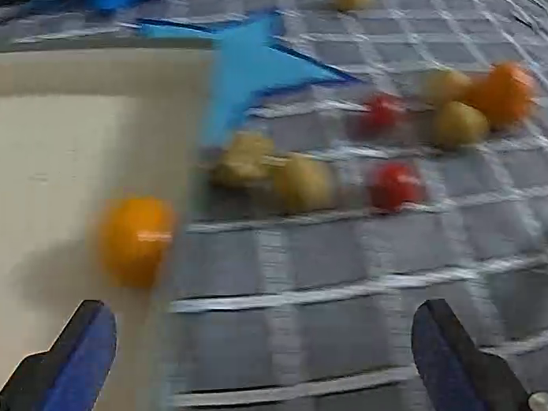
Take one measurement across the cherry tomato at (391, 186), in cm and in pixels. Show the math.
Actual size ≈ 2.3 cm
Edge pixels: (369, 196), (417, 176)
Size in the image = √((417 − 369)² + (196 − 176)²) = 52 px
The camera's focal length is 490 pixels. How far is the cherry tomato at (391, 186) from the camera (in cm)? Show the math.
Depth = focal length × actual size / size in the image = 490 × 2.3 / 52 = 21.7 cm
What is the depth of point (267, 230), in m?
0.209
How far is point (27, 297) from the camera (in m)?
0.178
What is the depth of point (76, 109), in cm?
26.3
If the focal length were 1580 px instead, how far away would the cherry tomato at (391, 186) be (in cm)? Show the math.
Depth = focal length × actual size / size in the image = 1580 × 2.3 / 52 = 69.9 cm
